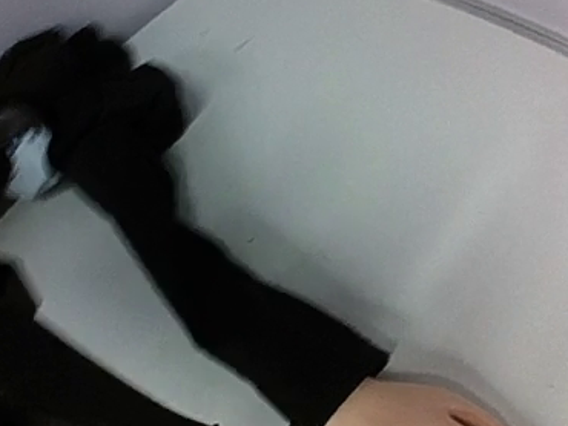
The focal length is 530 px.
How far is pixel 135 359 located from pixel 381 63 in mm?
386

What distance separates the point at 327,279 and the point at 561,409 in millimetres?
216

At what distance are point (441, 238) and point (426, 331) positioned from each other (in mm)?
83

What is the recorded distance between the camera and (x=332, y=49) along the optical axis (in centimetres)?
57.2

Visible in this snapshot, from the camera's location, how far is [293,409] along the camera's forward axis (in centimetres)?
35.4

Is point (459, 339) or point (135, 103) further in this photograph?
point (135, 103)

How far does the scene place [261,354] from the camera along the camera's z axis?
365 millimetres

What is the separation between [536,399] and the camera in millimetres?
351

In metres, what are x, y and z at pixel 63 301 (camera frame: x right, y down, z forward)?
(-0.206, 0.085, 0.465)

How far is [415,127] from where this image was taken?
496mm

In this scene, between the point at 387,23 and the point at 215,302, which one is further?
the point at 387,23

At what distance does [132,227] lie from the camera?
1.317 feet

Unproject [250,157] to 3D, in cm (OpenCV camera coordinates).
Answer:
(-3.2, -5.5, 51.3)

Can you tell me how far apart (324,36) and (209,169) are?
0.698ft

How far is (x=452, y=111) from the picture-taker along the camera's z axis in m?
0.498

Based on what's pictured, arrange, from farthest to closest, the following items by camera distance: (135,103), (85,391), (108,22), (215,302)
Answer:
1. (108,22)
2. (135,103)
3. (215,302)
4. (85,391)

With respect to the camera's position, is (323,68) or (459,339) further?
(323,68)

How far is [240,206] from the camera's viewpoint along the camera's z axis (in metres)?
0.485

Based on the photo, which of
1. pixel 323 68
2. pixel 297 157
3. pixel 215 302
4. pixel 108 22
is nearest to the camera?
pixel 215 302

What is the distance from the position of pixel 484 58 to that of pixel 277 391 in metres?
0.401

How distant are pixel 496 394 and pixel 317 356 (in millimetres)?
138

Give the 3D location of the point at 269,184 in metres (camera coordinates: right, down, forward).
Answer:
(-0.014, -0.026, 0.492)

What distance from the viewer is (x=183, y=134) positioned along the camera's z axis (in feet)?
1.788
